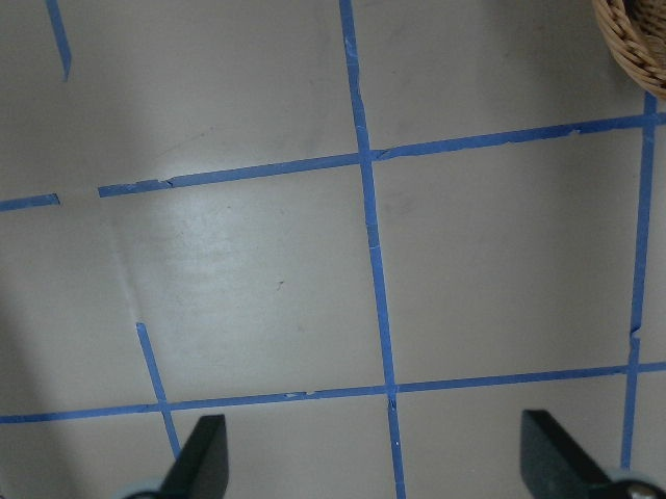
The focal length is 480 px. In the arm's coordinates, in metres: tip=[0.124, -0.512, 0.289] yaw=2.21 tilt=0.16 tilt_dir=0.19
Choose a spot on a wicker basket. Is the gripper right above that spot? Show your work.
Wicker basket: at (630, 28)
Going straight down, the gripper lands at: (370, 231)
Gap right in the image ≈ 0.172 m
Gap up in the image ≈ 0.153 m
Image right, in the arm's axes = (cos(yaw), sin(yaw)) = (cos(2.21), sin(2.21)) = (-0.597, 0.803)
Image up, in the arm's axes = (-sin(yaw), cos(yaw)) = (-0.803, -0.597)
Move = gap right × image right + gap up × image up = 0.172 × (-0.597, 0.803) + 0.153 × (-0.803, -0.597) = (-0.226, 0.047) m
Goal = tip + move = (0.124, -0.512) + (-0.226, 0.047) = (-0.102, -0.465) m
Length of the move = √((-0.226)² + 0.047²) = 0.231 m
Lined up (within 0.02 m)? 0.231 ≥ 0.02, so no
